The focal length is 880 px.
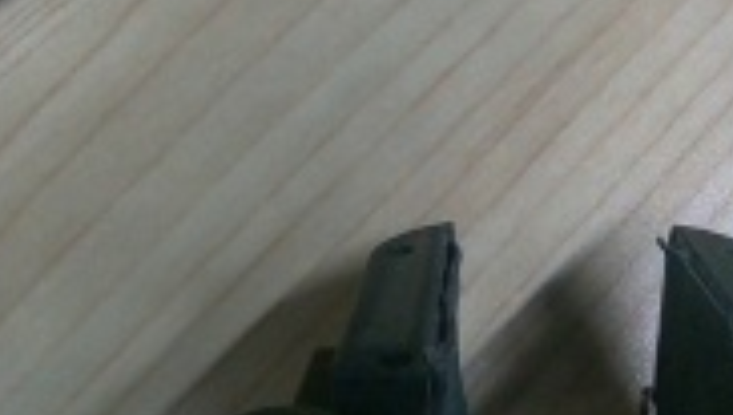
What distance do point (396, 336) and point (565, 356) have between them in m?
0.04

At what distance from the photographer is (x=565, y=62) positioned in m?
0.12

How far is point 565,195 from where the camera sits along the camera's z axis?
4.59 inches

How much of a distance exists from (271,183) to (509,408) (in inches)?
1.70

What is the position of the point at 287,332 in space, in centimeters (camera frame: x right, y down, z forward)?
(-1.0, 1.6, 11.4)

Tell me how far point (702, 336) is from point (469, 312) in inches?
1.52

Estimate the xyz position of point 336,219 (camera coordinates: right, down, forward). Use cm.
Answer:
(-0.4, 0.2, 11.8)

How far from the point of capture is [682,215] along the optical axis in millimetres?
115

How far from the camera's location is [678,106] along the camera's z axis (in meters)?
0.12

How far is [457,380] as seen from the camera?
85mm

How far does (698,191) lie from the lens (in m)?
0.12

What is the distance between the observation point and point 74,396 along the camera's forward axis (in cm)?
11.4

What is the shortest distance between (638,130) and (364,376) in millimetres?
65

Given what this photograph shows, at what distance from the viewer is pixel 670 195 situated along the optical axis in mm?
116

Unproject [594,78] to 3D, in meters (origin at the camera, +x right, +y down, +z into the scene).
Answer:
(0.032, -0.018, 0.120)

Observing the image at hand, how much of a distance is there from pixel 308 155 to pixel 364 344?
0.05 metres

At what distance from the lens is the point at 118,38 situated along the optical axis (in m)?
0.13
